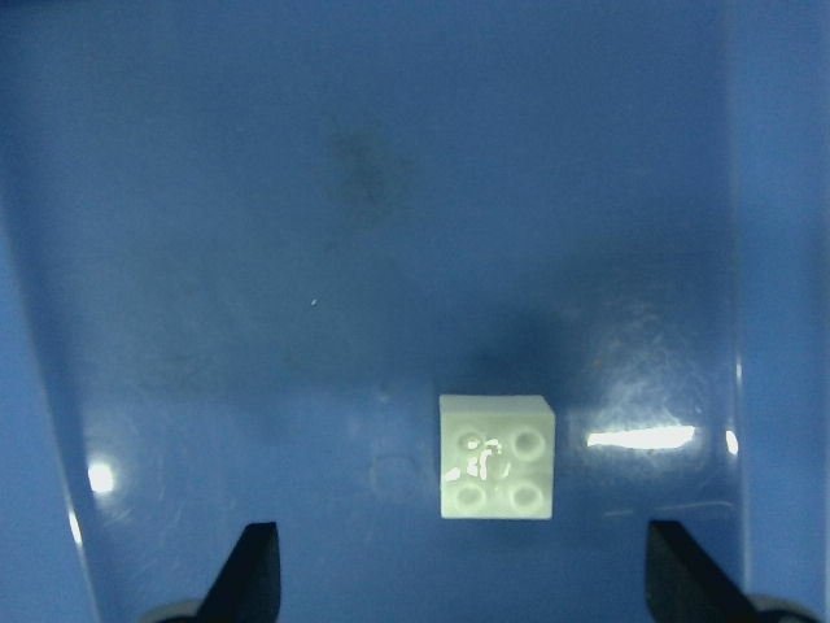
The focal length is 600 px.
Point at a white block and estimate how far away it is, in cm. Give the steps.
Position in the image: (497, 438)
Endpoints: (497, 396), (497, 517)
Span in pixels = 517 - 396 = 121 px
Real span ≈ 3.5 cm
Depth = focal length * real span / span in pixels = 600 * 3.5 / 121 = 17.4 cm
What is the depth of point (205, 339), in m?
0.189
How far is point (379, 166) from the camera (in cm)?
17.9
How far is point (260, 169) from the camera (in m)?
0.180
